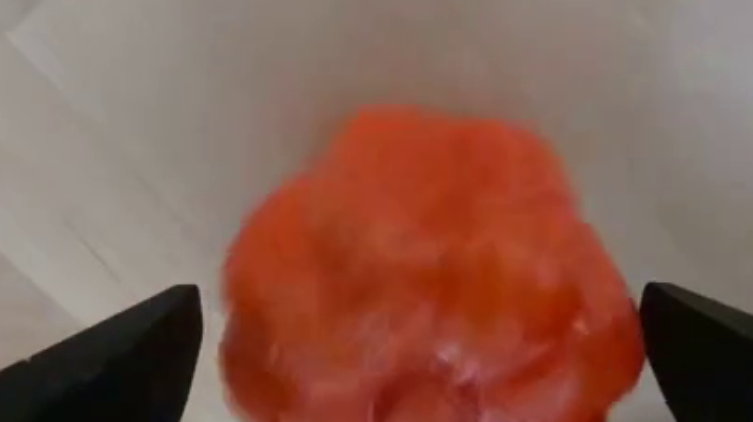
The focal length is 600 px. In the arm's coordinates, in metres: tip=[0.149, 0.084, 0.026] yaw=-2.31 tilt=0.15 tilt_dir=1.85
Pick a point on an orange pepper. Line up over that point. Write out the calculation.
Orange pepper: at (428, 313)
Where the gripper would land: (419, 306)
Error right in the image ≈ 0.001 m
Error up in the image ≈ 0.011 m
Image right, in the arm's axes = (cos(yaw), sin(yaw)) = (cos(-2.31), sin(-2.31)) = (-0.674, -0.739)
Image up, in the arm's axes = (-sin(yaw), cos(yaw)) = (0.739, -0.674)
Move = error right · image right + error up · image up = 0.001 · (-0.674, -0.739) + 0.011 · (0.739, -0.674) = (0.007, -0.008) m
Target = tip + move = (0.149, 0.084) + (0.007, -0.008) = (0.156, 0.076) m
Distance to move = √(0.007² + (-0.008)²) = 0.011 m
Already lined up (within 0.02 m)? 0.011 < 0.02, so yes
